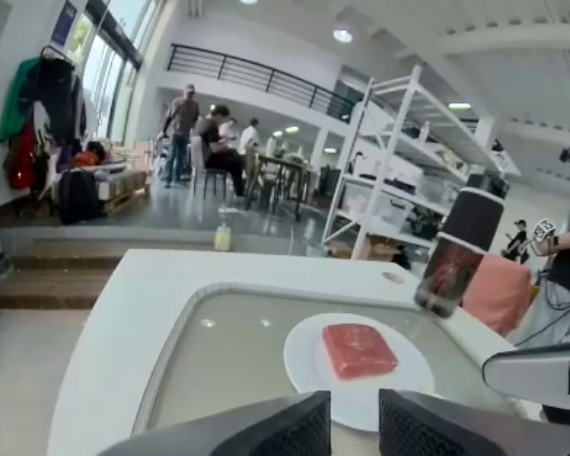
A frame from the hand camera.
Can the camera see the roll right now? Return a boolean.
False

How far from the spot at (474,284) is the spot at (430,169), in feet? Number only.
5.3

What depth does the camera see the meat at, in feet? Number only.
0.6

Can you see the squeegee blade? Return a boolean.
False

